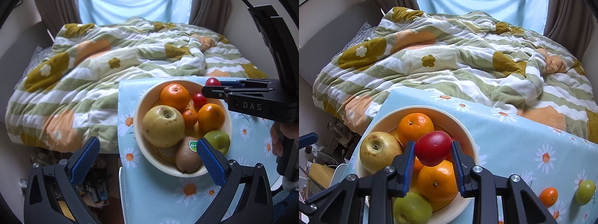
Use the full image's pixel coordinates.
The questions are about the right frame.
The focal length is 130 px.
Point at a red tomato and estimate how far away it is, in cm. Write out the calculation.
Position in the image: (433, 148)
Edges: (418, 159), (449, 135)
Size in the image = sqrt((449 - 418)**2 + (159 - 135)**2) = 39 px
Actual size ~ 3.5 cm
Depth = focal length * actual size / size in the image = 130 * 3.5 / 39 = 11.7 cm
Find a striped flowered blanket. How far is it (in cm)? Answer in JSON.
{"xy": [453, 57], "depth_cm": 54.7}
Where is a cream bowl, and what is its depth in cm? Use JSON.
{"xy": [381, 123], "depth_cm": 22.2}
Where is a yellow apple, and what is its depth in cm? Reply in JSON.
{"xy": [378, 151], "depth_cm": 16.2}
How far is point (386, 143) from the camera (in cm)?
17.0
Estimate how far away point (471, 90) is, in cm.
44.1
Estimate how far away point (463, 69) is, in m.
0.54
